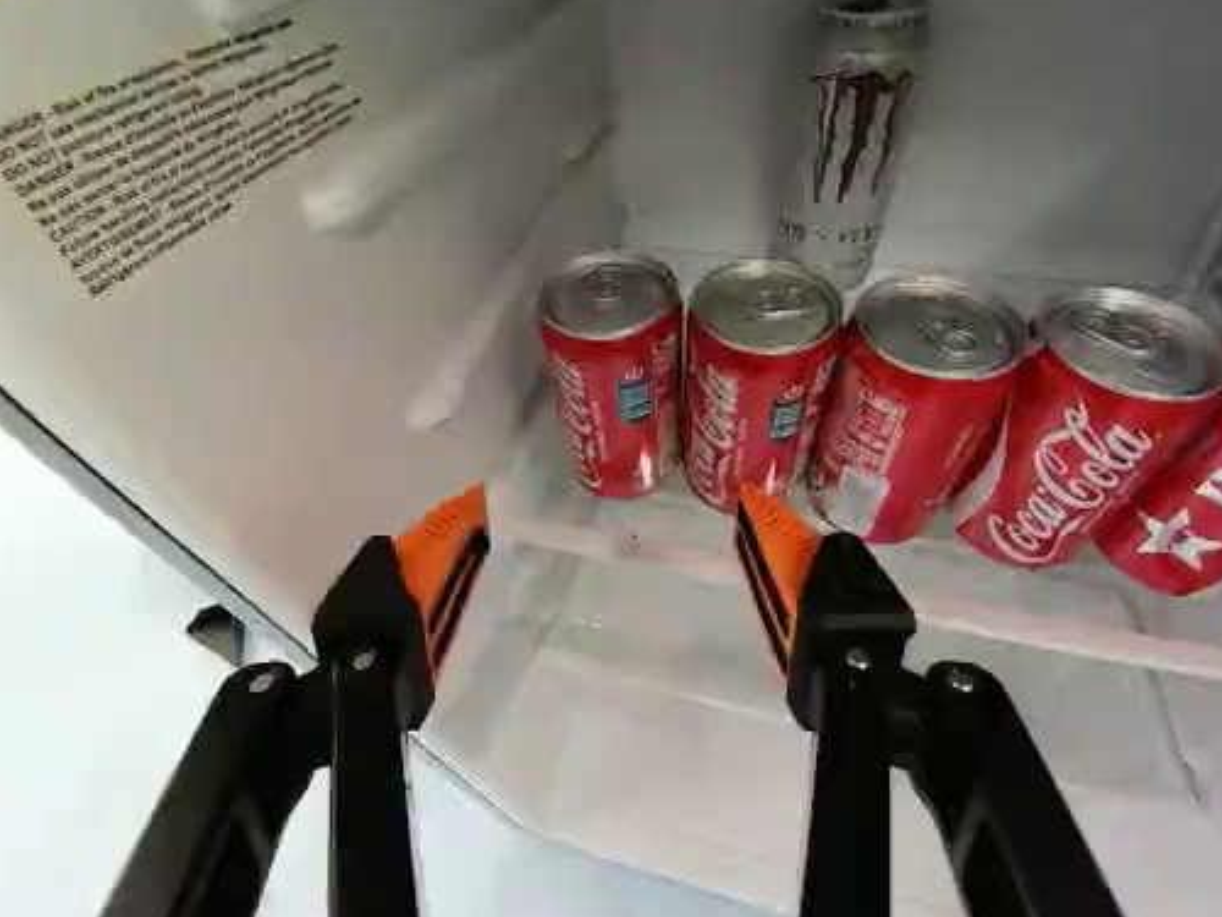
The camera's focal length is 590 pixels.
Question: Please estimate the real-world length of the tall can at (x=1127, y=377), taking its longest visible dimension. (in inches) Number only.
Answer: 4.3

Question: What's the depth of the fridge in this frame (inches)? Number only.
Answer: 5.1

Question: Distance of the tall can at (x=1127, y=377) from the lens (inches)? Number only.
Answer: 6.9

